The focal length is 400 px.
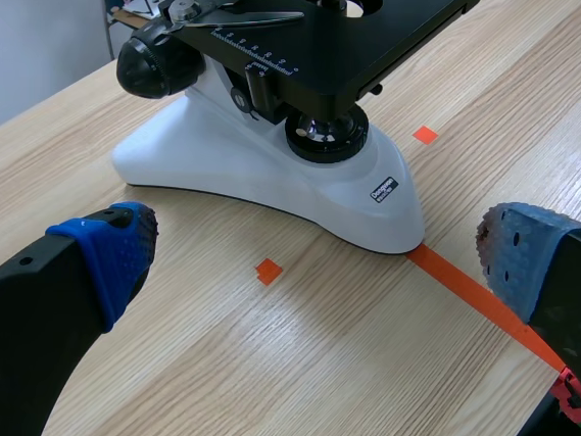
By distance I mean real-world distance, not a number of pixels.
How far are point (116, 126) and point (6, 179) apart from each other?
131mm

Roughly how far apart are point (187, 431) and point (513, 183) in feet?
1.111

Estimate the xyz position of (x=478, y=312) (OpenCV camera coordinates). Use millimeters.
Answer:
(141, 71, 300)

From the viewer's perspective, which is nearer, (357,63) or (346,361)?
(357,63)

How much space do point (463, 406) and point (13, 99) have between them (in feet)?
4.768

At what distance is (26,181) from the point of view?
0.427 meters

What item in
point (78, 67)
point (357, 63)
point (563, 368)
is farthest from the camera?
point (78, 67)

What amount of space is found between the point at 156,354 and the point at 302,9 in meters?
0.261

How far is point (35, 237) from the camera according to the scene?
1.257ft

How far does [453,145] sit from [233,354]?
0.284 m

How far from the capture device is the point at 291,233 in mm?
356

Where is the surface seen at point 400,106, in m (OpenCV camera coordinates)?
(0.118, -0.119, 0.433)

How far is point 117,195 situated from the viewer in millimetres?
402

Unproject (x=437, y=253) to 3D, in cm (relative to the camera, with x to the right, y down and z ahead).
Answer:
(12.1, 2.9, 33.1)

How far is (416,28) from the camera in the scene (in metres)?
0.203

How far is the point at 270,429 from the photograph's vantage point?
269mm

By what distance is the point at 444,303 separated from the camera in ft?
1.006

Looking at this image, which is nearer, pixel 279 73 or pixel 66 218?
pixel 279 73

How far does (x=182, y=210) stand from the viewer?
0.382m

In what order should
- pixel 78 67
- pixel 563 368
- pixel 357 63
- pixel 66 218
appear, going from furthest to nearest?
pixel 78 67
pixel 66 218
pixel 563 368
pixel 357 63

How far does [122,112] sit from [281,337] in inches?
13.22

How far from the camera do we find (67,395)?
0.294 metres

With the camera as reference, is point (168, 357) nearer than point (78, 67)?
Yes
